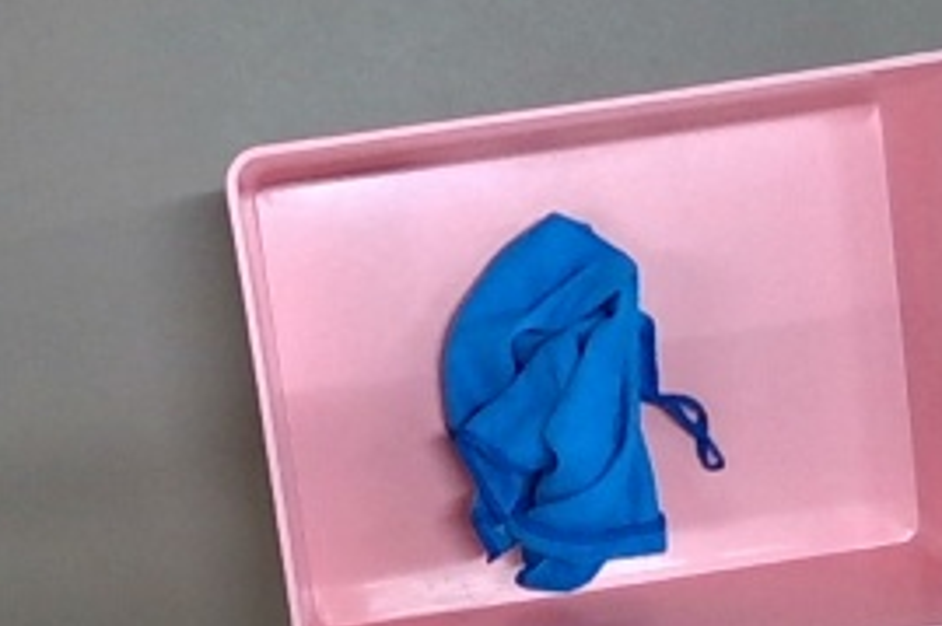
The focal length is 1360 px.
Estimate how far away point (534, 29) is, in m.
0.619
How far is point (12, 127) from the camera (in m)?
0.620
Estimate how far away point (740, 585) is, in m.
0.640
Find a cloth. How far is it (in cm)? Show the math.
Pixel: (551, 340)
Edge pixels: (491, 263), (629, 553)
Apparent size = √((629 − 491)² + (553 − 263)²) = 321 px
Physical size ≈ 14.8 cm
Depth = focal length × physical size / apparent size = 1360 × 14.8 / 321 = 62.7 cm
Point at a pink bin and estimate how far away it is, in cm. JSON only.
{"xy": [824, 229], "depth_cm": 63.8}
